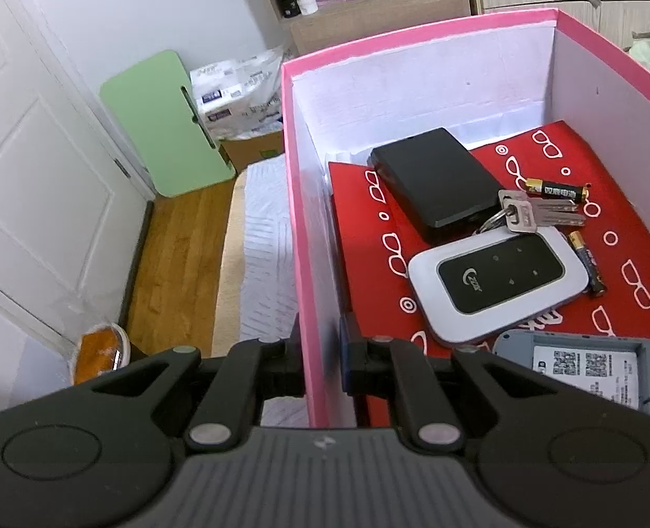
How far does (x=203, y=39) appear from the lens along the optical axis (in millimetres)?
1101

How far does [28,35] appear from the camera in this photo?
874 mm

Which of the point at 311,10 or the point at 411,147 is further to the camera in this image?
the point at 311,10

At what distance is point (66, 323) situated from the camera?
3.189 ft

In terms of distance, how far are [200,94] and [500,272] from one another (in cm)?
105.4

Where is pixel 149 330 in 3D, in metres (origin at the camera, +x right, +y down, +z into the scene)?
(-0.560, 0.224, 1.171)

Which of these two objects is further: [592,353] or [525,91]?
[525,91]

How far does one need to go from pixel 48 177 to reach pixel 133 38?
53.9 cm

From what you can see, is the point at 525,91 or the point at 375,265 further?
the point at 525,91

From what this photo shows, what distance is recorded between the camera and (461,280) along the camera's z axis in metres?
0.198

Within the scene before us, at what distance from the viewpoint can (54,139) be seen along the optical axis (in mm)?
1015

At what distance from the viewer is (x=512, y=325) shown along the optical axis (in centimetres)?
18.0

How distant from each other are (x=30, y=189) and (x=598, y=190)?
1.265 meters

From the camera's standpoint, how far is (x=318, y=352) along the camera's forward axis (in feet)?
0.394

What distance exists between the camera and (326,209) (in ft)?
0.766

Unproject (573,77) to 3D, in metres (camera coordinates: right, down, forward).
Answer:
(0.174, -0.126, 0.213)

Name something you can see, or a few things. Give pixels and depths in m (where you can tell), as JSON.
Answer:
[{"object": "white router", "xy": [497, 284], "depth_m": 0.191}, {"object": "pink box", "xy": [309, 200]}, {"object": "grey cover", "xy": [581, 373], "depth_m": 0.152}, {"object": "black drive", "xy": [434, 182], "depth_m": 0.238}]

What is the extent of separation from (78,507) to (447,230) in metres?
0.217
